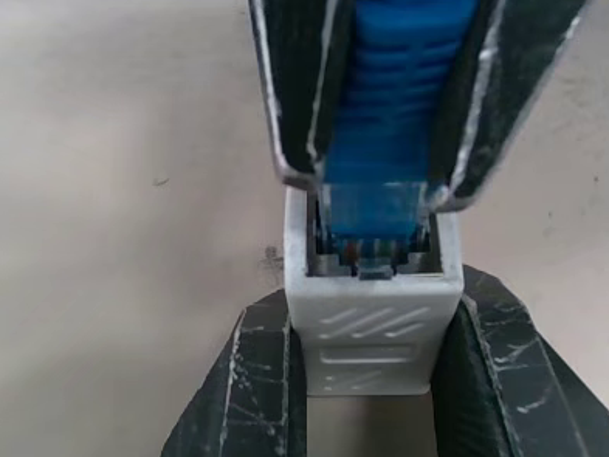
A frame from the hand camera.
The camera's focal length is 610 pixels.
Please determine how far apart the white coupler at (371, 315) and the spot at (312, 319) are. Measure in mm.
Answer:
7
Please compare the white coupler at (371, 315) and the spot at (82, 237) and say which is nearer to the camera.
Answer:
white coupler at (371, 315)
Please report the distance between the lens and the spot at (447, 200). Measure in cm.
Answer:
6.1
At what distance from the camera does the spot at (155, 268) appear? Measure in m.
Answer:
0.104
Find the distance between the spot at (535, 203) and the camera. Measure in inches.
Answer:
4.3
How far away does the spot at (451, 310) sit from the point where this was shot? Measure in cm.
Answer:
7.5
